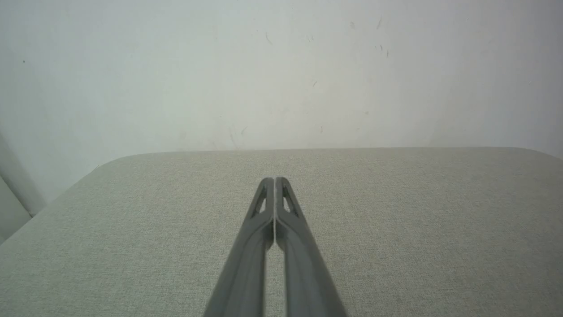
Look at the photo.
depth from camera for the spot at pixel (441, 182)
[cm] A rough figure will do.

The camera is 35 centimeters from the spot at pixel (441, 182).

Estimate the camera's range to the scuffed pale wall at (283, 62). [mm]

Its depth is about 572 millimeters.

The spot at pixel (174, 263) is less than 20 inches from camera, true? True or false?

True

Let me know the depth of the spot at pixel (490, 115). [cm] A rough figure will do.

Around 63 centimeters.

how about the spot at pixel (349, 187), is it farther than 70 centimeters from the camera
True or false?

False

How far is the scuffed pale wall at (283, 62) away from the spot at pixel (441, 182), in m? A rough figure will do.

About 0.44 meters apart.

